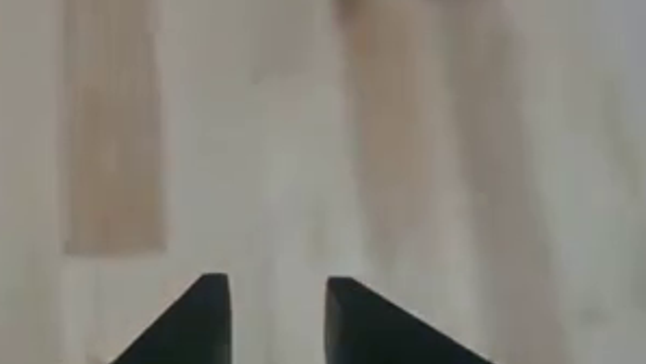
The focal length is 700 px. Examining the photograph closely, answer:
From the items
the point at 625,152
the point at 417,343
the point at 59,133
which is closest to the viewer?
the point at 417,343

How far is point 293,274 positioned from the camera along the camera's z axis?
31.5cm

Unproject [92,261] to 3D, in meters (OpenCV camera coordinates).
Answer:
(-0.104, 0.035, 0.306)

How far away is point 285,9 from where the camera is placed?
0.348 metres

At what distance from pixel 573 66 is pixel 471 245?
0.335 feet

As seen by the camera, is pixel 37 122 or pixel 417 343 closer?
pixel 417 343

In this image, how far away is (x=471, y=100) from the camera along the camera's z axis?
345mm

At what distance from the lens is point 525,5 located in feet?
1.185

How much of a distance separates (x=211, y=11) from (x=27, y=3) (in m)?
0.092

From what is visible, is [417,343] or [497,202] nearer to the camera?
[417,343]

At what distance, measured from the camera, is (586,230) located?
335mm

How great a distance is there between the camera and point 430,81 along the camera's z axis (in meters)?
0.346

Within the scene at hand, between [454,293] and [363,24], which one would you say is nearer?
[454,293]

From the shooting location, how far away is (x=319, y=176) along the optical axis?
0.328m

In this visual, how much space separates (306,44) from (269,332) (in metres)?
0.137

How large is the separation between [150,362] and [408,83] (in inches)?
11.21

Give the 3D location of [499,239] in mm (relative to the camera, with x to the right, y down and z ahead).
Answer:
(77, 25, 330)

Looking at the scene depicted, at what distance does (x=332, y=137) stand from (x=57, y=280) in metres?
0.141

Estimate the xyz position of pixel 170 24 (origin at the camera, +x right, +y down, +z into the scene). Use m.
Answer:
(-0.075, -0.077, 0.339)

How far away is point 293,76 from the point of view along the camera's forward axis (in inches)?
13.34

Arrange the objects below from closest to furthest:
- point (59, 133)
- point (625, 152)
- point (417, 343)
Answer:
point (417, 343) < point (59, 133) < point (625, 152)

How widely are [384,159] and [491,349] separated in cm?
9.5

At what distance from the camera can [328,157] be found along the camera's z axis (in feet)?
1.086
